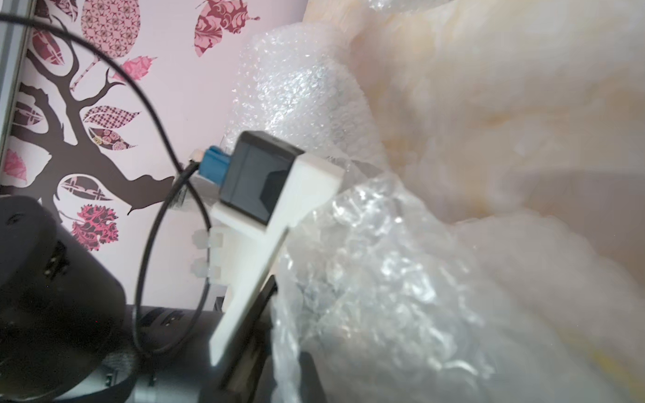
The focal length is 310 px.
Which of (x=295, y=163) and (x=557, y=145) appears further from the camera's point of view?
(x=557, y=145)

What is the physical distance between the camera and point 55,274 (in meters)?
0.103

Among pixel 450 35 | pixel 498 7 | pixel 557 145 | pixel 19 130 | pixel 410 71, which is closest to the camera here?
pixel 557 145

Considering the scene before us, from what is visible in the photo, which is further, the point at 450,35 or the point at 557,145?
the point at 450,35

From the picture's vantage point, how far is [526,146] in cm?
18.0

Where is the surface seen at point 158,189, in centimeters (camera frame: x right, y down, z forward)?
(-32.9, -2.2, 59.0)

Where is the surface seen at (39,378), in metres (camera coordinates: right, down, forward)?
(-0.107, 0.063, 0.108)

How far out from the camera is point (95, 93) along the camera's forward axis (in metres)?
0.515

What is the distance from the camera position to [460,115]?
22.4cm

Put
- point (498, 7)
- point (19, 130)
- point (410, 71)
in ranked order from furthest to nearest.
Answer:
point (19, 130) > point (410, 71) > point (498, 7)

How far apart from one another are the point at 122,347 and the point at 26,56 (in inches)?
23.30

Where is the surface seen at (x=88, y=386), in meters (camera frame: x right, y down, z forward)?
(-0.101, 0.074, 0.125)

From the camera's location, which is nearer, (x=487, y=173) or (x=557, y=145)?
(x=557, y=145)

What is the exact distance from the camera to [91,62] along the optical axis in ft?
1.656

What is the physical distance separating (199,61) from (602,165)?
61.5cm

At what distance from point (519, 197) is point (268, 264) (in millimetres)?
139

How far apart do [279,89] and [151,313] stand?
21.9 centimetres

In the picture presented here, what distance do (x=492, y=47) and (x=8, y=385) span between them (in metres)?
0.295

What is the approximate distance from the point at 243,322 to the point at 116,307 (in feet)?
0.193

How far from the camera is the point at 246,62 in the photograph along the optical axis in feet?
1.054

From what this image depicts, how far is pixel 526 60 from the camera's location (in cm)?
19.2

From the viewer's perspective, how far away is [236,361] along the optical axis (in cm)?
12.8

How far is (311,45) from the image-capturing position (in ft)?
0.974
